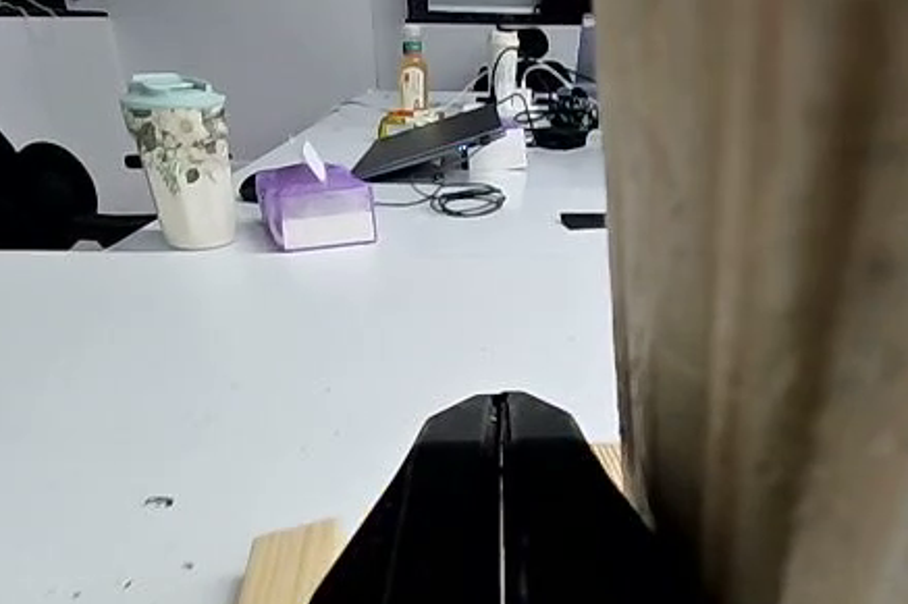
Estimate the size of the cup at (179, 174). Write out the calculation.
True size ≈ 15.5 cm
Edges: (171, 73), (185, 247)
Apparent size = √((185 − 171)² + (247 − 73)²) = 175 px
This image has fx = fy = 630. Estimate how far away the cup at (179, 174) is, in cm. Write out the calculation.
Distance = focal length × true size / apparent size = 630 × 15.5 / 175 = 55.8 cm
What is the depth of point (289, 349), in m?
0.42
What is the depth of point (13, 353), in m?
0.41
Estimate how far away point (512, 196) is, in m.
0.80
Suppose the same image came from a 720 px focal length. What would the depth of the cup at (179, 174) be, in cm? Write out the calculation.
Distance = focal length × true size / apparent size = 720 × 15.5 / 175 = 63.8 cm
